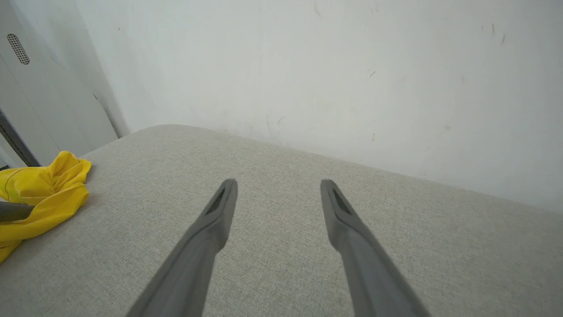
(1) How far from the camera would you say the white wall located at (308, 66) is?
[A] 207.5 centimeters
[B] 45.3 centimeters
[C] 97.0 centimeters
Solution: B
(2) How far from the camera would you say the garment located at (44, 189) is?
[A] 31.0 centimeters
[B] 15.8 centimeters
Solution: A
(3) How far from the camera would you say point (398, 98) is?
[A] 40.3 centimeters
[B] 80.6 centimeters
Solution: A
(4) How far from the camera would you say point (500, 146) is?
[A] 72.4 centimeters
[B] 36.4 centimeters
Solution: B
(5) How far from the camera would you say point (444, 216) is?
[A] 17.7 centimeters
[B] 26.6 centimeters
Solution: B
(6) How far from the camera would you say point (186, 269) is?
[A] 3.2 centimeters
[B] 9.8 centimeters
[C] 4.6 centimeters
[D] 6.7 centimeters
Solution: D
